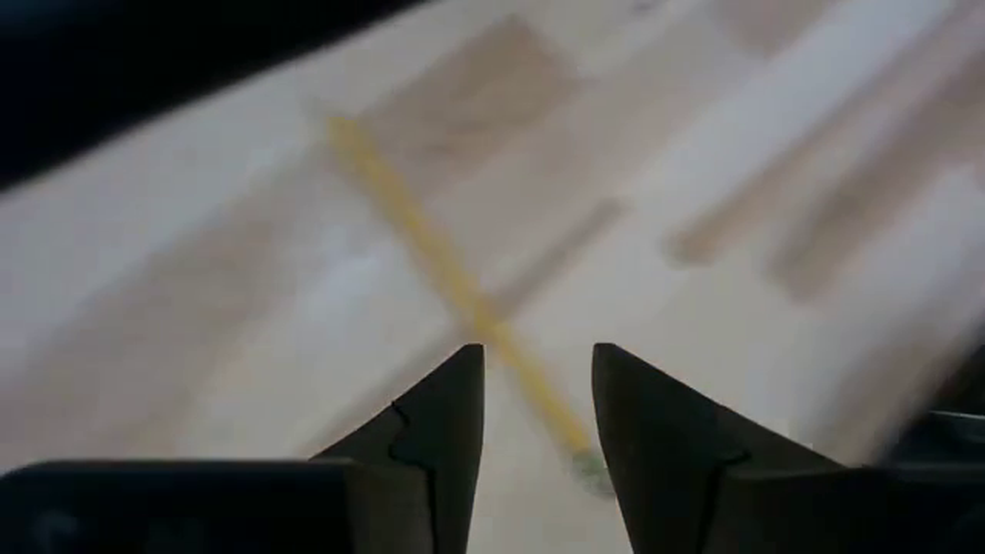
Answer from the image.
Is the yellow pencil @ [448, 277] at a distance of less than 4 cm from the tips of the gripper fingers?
No.

